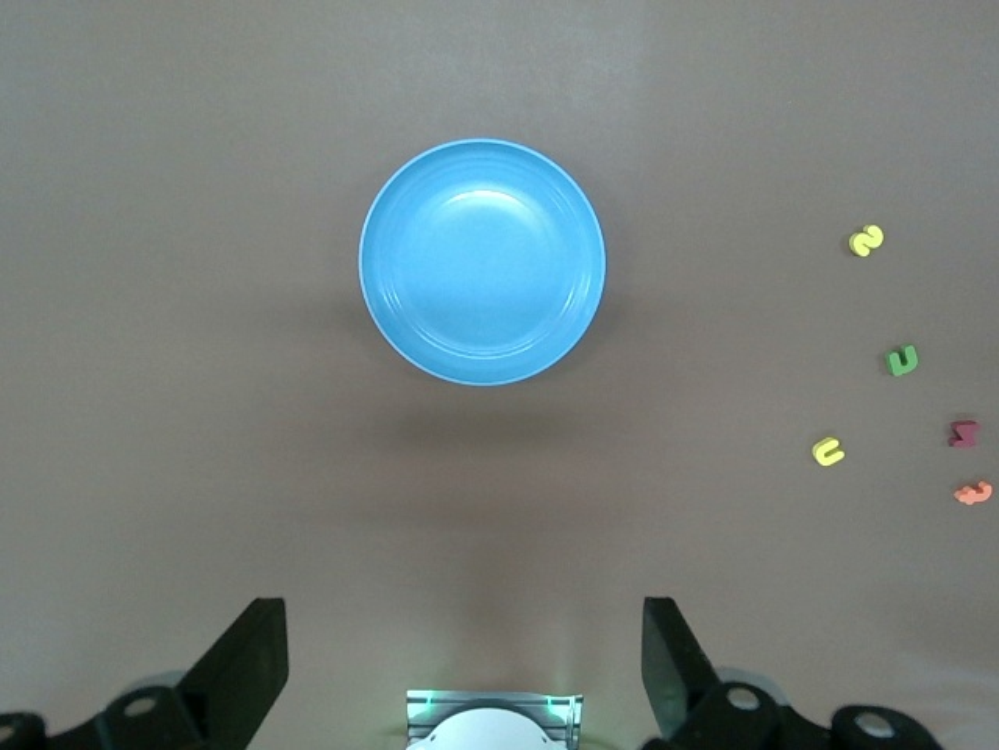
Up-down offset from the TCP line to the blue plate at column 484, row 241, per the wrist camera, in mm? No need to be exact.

Up 148 mm.

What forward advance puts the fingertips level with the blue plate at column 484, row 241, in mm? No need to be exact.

346 mm.

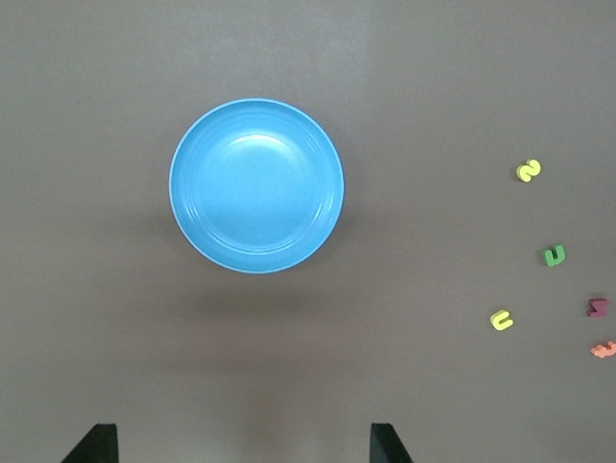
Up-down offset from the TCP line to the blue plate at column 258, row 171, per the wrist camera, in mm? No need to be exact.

Up 148 mm.

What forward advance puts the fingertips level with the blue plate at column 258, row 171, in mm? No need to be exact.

346 mm.

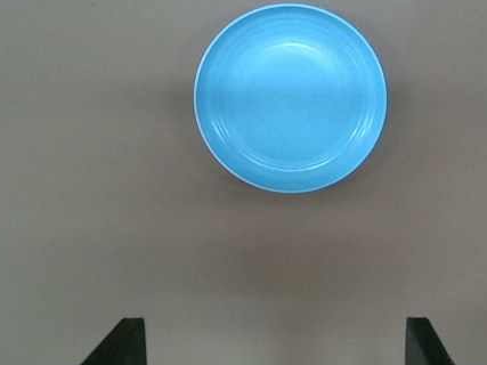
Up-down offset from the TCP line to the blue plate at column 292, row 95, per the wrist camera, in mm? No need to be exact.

Up 104 mm.

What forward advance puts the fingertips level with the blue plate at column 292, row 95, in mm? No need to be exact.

316 mm.

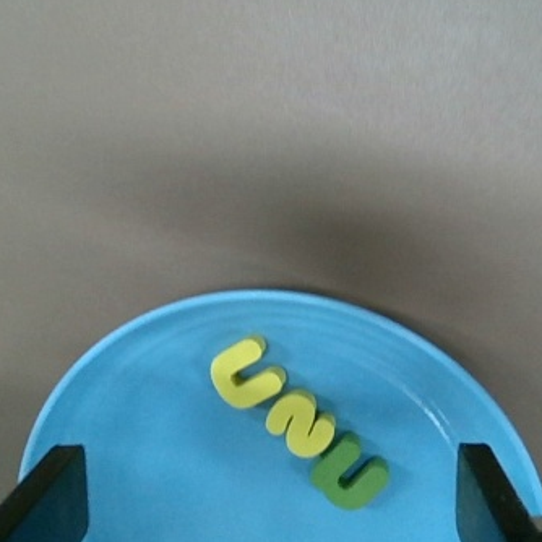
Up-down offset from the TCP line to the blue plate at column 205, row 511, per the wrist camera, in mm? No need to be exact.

Down 61 mm.

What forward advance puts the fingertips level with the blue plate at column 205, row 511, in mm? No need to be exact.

79 mm.

